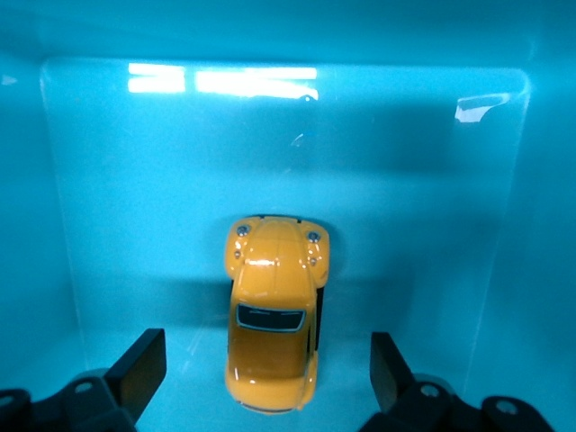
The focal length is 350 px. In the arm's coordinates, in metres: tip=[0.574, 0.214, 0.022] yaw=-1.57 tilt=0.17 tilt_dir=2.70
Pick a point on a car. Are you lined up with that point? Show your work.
Car: at (270, 297)
Spot straight below the gripper: (268, 351)
Gap right in the image ≈ 0.003 m
Gap up in the image ≈ 0.029 m
Image right, in the arm's axes = (cos(yaw), sin(yaw)) = (cos(-1.57), sin(-1.57)) = (0.001, -1.000)
Image up, in the arm's axes = (-sin(yaw), cos(yaw)) = (1.000, 0.001)
Move = gap right · image right + gap up · image up = 0.003 · (0.001, -1.000) + 0.029 · (1.000, 0.001) = (0.029, -0.003) m
New position = tip + move = (0.574, 0.214) + (0.029, -0.003) = (0.603, 0.211) m
Distance to move = √(0.029² + (-0.003)²) = 0.029 m
Lined up (within 0.02 m)? 0.029 ≥ 0.02, so no
